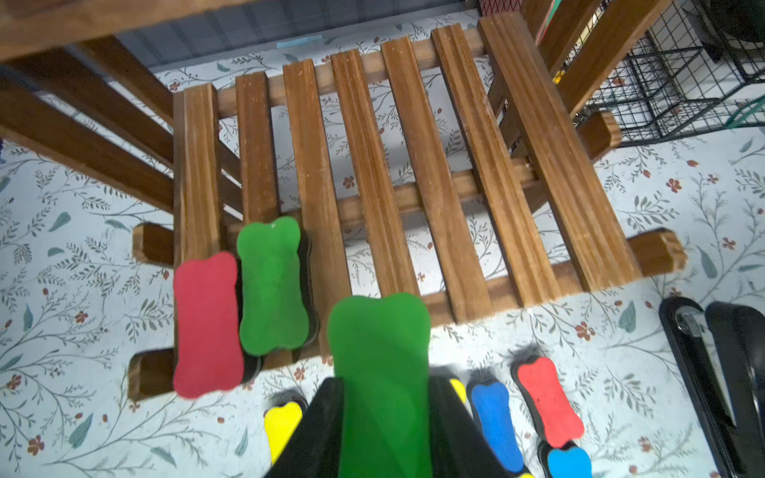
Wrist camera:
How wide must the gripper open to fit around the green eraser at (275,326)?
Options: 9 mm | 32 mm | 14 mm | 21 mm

32 mm

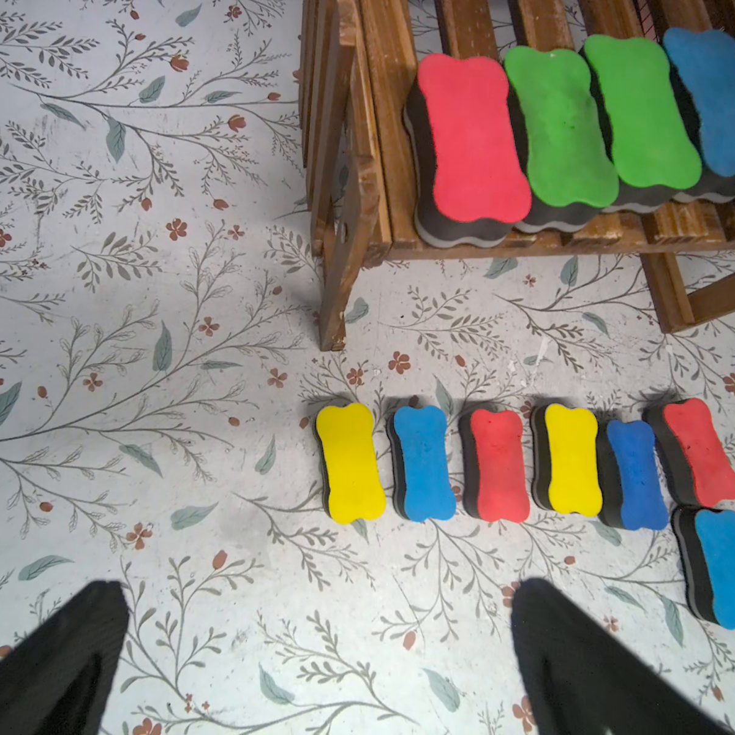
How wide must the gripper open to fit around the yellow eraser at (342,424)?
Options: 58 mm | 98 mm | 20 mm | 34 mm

34 mm

